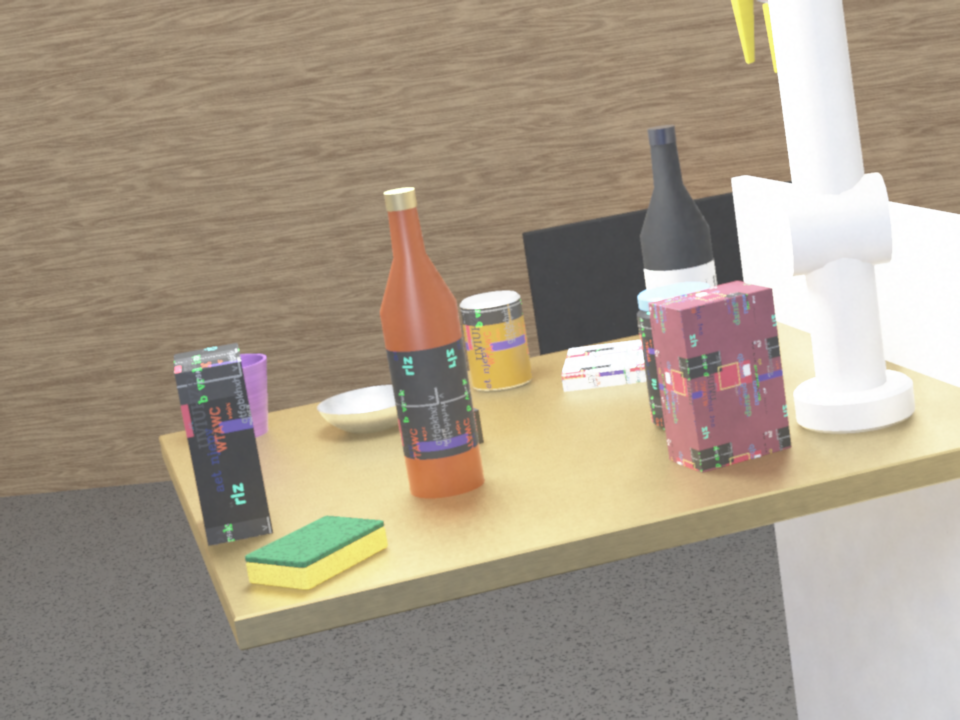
Query: closest to cam between the bottle near [427, 364] and the bowl near [361, 401]?
Result: bottle
Query: Determine whether the sponge near [316, 552] is positioned at a distance of less than 2.7 meters from the camera. Reply YES or NO.
Result: YES.
Query: Pick the farther one: pixel [75, 355] or the box near [720, 375].
Result: pixel [75, 355]
Query: Give me the depth of pixel [314, 531]. Measure in metres. Number only.
Result: 1.63
